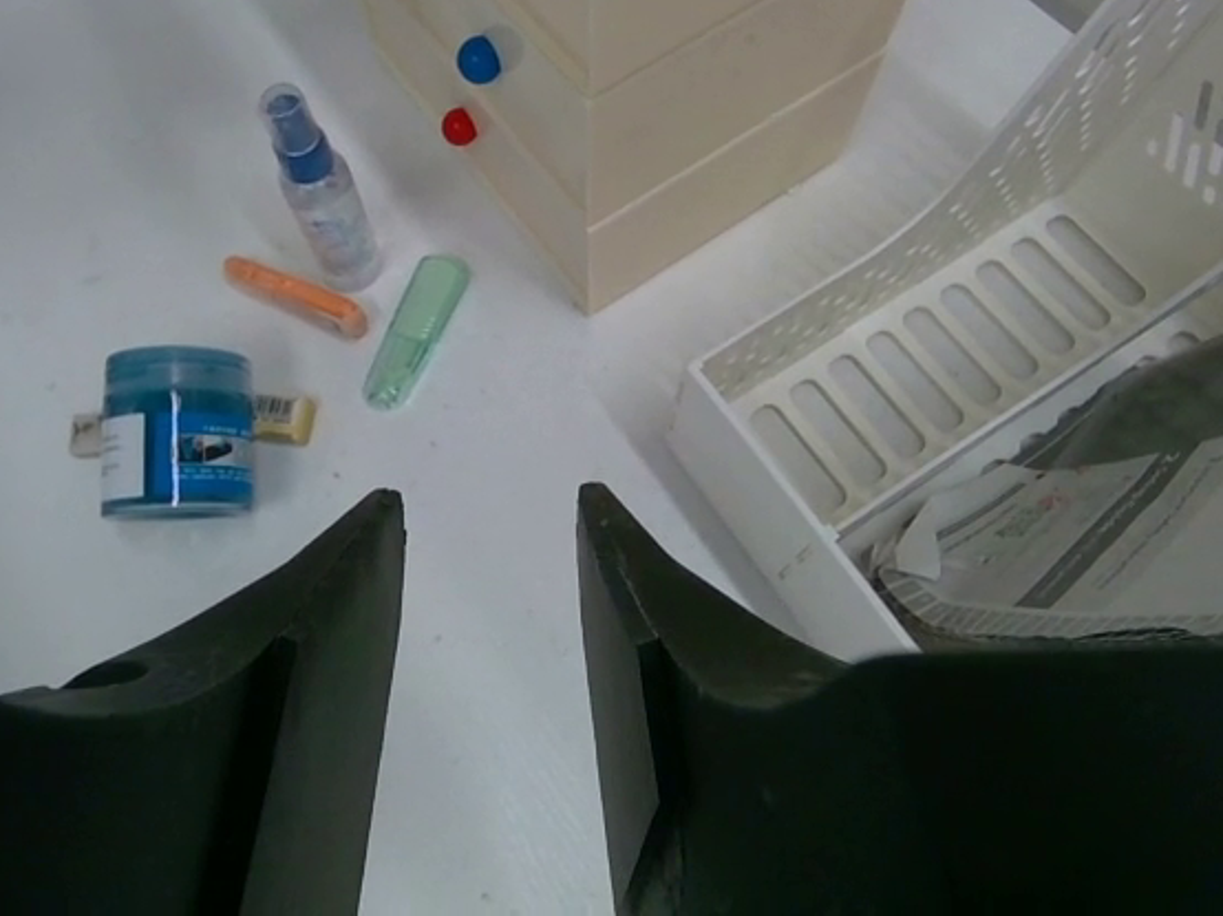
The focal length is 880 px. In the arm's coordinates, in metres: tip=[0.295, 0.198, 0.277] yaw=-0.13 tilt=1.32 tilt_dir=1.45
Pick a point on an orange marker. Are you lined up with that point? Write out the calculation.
Orange marker: at (299, 296)
Spot straight below the gripper: (539, 688)
Gap right in the picture ≈ -0.116 m
Gap up in the picture ≈ 0.187 m
Picture right, in the arm's axes = (cos(yaw), sin(yaw)) = (cos(-0.13), sin(-0.13)) = (0.992, -0.130)
Picture up, in the arm's axes = (-sin(yaw), cos(yaw)) = (0.130, 0.992)
Move = gap right · picture right + gap up · picture up = -0.116 · (0.992, -0.130) + 0.187 · (0.130, 0.992) = (-0.091, 0.201) m
Goal = tip + move = (0.295, 0.198) + (-0.091, 0.201) = (0.204, 0.399) m
Distance to move = √((-0.091)² + 0.201²) = 0.221 m
Lined up (within 0.02 m)? 0.221 ≥ 0.02, so no
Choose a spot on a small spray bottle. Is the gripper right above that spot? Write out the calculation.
Small spray bottle: at (318, 186)
Spot straight below the gripper: (539, 688)
Gap right in the picture ≈ -0.090 m
Gap up in the picture ≈ 0.199 m
Picture right, in the arm's axes = (cos(yaw), sin(yaw)) = (cos(-0.13), sin(-0.13)) = (0.992, -0.130)
Picture up, in the arm's axes = (-sin(yaw), cos(yaw)) = (0.130, 0.992)
Move = gap right · picture right + gap up · picture up = -0.090 · (0.992, -0.130) + 0.199 · (0.130, 0.992) = (-0.063, 0.209) m
Goal = tip + move = (0.295, 0.198) + (-0.063, 0.209) = (0.232, 0.407) m
Distance to move = √((-0.063)² + 0.209²) = 0.218 m
Lined up (within 0.02 m)? 0.218 ≥ 0.02, so no
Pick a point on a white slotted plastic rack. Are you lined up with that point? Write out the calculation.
White slotted plastic rack: at (1062, 263)
Spot straight below the gripper: (539, 688)
Gap right in the picture ≈ 0.268 m
Gap up in the picture ≈ 0.196 m
Picture right, in the arm's axes = (cos(yaw), sin(yaw)) = (cos(-0.13), sin(-0.13)) = (0.992, -0.130)
Picture up, in the arm's axes = (-sin(yaw), cos(yaw)) = (0.130, 0.992)
Move = gap right · picture right + gap up · picture up = 0.268 · (0.992, -0.130) + 0.196 · (0.130, 0.992) = (0.291, 0.160) m
Goal = tip + move = (0.295, 0.198) + (0.291, 0.160) = (0.586, 0.358) m
Distance to move = √(0.291² + 0.160²) = 0.332 m
Lined up (within 0.02 m)? 0.332 ≥ 0.02, so no
